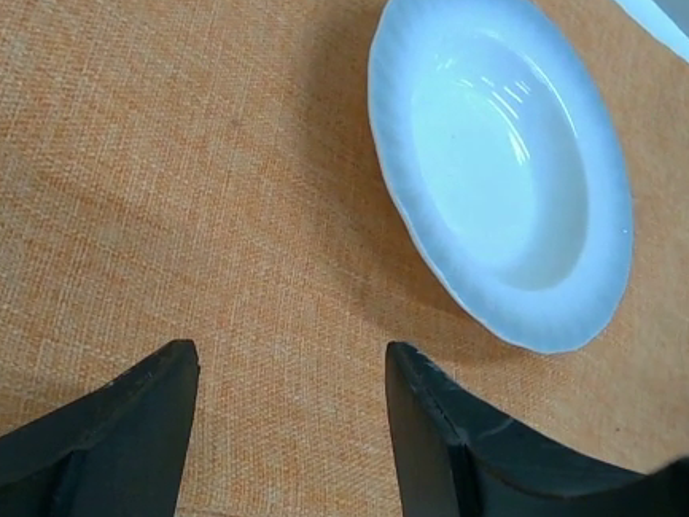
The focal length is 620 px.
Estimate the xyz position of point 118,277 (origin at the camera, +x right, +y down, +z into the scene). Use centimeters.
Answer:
(-7.2, 0.6, 19.4)

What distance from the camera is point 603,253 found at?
0.32m

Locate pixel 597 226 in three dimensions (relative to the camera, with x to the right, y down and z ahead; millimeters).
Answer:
(131, -16, 327)

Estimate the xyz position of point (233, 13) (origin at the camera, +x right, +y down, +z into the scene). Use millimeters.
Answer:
(-44, -97, 249)

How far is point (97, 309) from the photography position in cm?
18.7

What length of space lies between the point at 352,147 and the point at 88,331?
0.14 metres

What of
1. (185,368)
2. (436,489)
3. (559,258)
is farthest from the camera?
(559,258)

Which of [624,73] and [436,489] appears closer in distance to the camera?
[436,489]

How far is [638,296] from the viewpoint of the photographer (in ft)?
1.22

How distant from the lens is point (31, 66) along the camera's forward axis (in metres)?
0.19

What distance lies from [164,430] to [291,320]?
0.12m

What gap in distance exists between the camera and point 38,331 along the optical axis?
17.4cm

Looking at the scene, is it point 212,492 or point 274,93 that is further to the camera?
point 274,93

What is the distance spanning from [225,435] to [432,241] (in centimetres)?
10.4

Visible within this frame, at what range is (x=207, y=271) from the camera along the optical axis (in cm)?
21.6

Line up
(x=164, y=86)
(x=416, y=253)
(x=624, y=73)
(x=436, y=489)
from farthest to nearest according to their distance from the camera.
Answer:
(x=624, y=73)
(x=416, y=253)
(x=164, y=86)
(x=436, y=489)

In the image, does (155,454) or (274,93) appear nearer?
(155,454)

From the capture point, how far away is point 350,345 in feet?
0.81

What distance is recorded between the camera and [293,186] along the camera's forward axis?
9.79 inches

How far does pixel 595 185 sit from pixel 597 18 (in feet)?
0.52

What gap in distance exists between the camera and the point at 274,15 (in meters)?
0.26

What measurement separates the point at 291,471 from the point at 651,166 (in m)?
0.34

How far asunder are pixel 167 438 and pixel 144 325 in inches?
3.23
